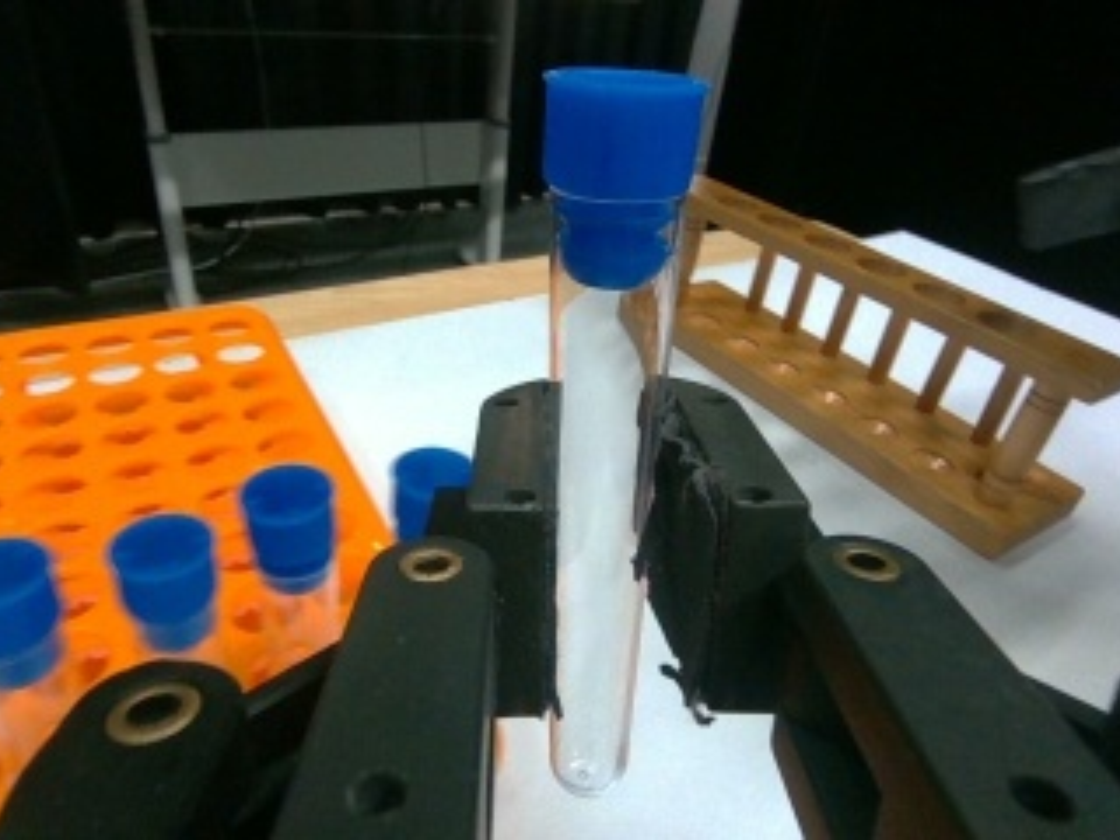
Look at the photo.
the blue cap @ (288,491) length - 2 centimeters
true distance the blue cap @ (288,491) to the blue-capped test tube @ (621,113) - 9 centimeters
less depth (the blue-capped test tube @ (621,113) vs the orange rack) - the blue-capped test tube
